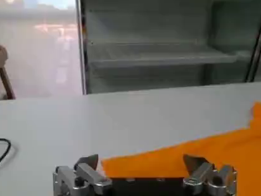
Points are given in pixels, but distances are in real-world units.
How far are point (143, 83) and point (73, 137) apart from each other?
4.002 ft

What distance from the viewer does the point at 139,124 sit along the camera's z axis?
1.409 ft

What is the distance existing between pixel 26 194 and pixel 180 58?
1087 millimetres

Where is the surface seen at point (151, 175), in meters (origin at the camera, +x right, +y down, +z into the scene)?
(0.031, 0.114, 0.300)

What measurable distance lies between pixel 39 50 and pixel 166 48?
0.919m

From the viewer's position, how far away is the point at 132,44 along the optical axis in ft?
4.731

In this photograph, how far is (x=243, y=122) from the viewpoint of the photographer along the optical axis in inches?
17.71

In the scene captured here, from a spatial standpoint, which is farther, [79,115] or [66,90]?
[66,90]

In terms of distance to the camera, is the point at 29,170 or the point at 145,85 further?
the point at 145,85

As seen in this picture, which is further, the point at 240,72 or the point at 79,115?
the point at 240,72

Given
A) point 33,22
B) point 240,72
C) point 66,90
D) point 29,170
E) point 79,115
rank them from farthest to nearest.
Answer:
point 66,90 > point 33,22 > point 240,72 > point 79,115 > point 29,170

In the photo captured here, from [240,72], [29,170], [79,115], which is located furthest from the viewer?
[240,72]

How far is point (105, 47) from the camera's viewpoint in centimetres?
135.6

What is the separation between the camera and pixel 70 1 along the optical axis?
4.736 ft

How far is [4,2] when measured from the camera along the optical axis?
1382 millimetres

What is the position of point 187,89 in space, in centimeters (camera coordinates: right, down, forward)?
(16.7, -2.3, 61.2)

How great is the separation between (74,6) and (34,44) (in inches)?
15.62

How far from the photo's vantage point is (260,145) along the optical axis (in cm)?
37.4

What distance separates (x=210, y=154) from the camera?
34.8cm

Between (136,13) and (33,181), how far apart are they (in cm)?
129.6

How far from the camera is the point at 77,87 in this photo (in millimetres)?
1687

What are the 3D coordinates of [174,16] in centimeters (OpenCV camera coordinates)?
(29.6, -55.6, 145.1)

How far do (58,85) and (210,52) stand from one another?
3.732 feet
